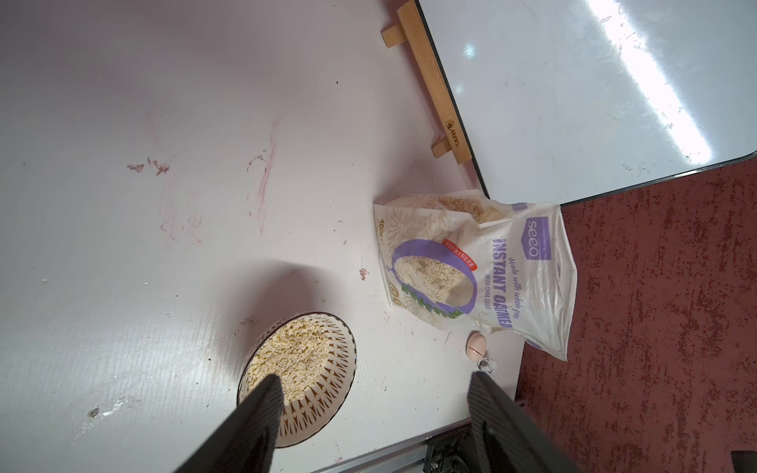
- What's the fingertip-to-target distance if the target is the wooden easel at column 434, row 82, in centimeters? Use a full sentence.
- The straight-line distance between the gripper tips and the wooden easel at column 434, row 82 is 33.5 centimeters.
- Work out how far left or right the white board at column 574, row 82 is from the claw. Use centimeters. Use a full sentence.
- The lateral move that lines the hand up with the white board at column 574, row 82 is 23.1 centimeters to the right.
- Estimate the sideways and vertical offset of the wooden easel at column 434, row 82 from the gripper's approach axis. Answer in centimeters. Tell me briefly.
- Go 7.3 centimeters to the right and 9.8 centimeters up.
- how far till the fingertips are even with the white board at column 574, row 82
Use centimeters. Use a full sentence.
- Depth-wise, along the approach, the white board at column 574, row 82 lies in front of the fingers by 28.7 centimeters.
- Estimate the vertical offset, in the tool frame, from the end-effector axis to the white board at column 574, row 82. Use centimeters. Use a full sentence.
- In the wrist camera image, the vertical offset of the white board at column 574, row 82 from the gripper's pointing line is 9.7 centimeters up.
